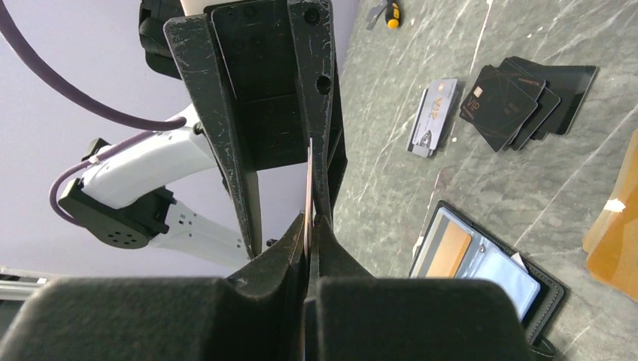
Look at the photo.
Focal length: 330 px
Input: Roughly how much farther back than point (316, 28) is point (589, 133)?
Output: About 8 centimeters
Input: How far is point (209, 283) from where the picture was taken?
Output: About 3 centimeters
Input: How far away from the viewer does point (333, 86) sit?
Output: About 18 centimeters
